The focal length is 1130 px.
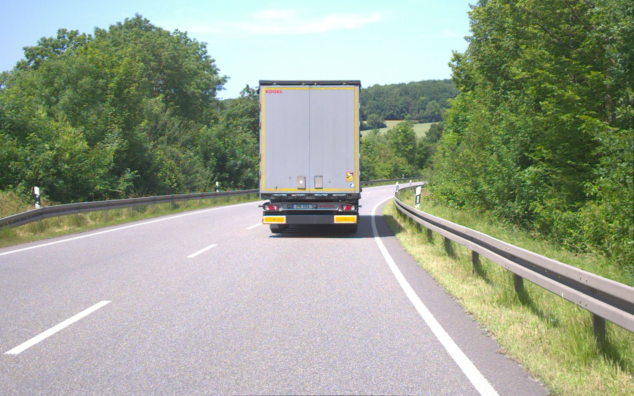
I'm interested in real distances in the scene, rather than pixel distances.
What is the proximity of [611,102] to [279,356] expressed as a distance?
1724cm

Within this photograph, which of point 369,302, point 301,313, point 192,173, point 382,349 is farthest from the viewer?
point 192,173

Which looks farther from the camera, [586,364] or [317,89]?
[317,89]

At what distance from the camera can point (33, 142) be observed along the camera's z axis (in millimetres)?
43180

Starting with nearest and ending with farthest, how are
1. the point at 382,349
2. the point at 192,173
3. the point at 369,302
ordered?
the point at 382,349 → the point at 369,302 → the point at 192,173

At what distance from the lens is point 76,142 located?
148ft

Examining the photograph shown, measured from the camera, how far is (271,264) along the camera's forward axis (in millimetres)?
19699

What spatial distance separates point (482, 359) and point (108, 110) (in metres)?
43.1

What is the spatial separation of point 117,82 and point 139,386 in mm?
48406

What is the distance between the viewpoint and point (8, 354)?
971 cm

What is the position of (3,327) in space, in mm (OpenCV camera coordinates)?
(-3144, 1345, 11439)

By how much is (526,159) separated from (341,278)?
1637cm

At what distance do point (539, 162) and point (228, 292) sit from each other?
19305 mm

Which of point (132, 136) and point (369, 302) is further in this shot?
point (132, 136)

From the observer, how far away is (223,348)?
33.6 ft

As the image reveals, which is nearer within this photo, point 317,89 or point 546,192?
point 317,89

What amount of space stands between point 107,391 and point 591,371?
370cm

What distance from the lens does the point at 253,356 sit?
31.7 ft

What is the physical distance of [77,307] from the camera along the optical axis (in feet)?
43.5

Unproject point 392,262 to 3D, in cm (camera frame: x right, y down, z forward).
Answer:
(137, 120, 2006)

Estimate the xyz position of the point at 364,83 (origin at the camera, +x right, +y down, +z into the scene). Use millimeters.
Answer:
(1192, -2669, 27499)

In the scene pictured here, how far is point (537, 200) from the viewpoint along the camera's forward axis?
3094 centimetres

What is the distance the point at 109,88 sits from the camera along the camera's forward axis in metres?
51.5
